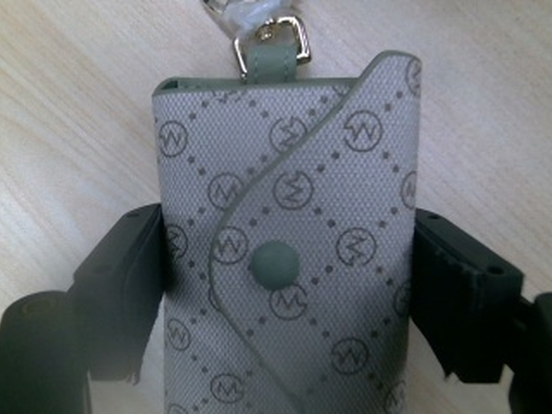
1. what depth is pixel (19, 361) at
~5.0 cm.
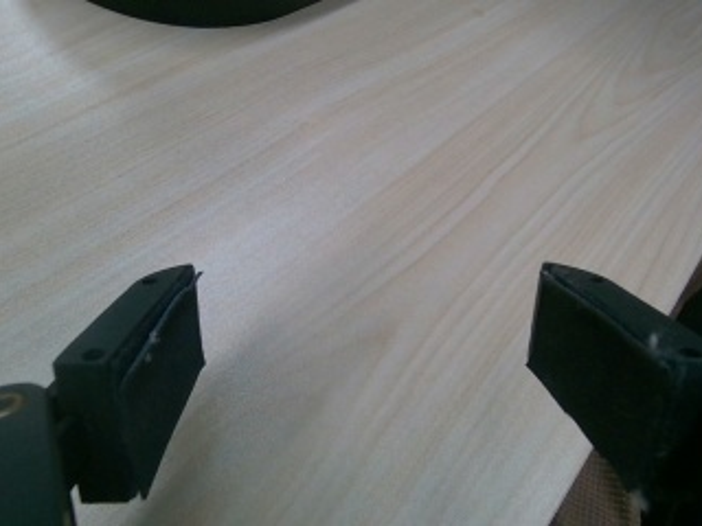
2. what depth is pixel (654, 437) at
~7.1 cm.
